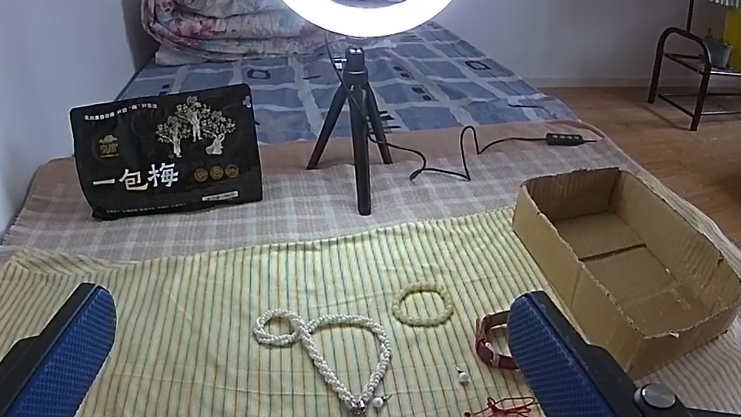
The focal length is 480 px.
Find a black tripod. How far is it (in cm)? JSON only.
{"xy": [353, 91], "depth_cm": 59.9}
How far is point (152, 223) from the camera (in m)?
0.578
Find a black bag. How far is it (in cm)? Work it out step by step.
Location: (177, 151)
Endpoints: (160, 96), (173, 211)
Size in pixels = sqrt((173 - 160)**2 + (211 - 96)**2) = 116 px
Actual size ~ 14.6 cm
Depth = focal length * actual size / size in pixels = 480 * 14.6 / 116 = 60.4 cm
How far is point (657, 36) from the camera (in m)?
1.875
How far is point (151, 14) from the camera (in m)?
1.198
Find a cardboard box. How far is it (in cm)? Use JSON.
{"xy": [643, 283], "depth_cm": 41.2}
